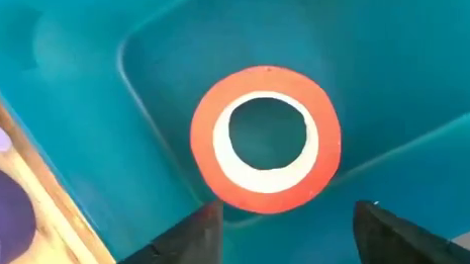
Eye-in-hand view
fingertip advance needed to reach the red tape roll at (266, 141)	5.9 cm
